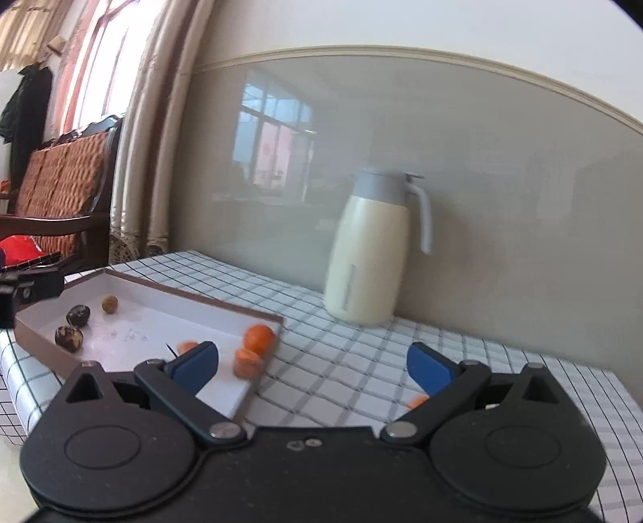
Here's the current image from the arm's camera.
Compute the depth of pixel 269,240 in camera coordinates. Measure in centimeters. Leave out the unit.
70.6
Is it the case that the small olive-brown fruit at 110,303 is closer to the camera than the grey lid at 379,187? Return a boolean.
True
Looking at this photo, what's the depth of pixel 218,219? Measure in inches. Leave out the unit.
30.0
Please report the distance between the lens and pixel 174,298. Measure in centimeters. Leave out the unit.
41.6
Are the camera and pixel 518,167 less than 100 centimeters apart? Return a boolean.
True
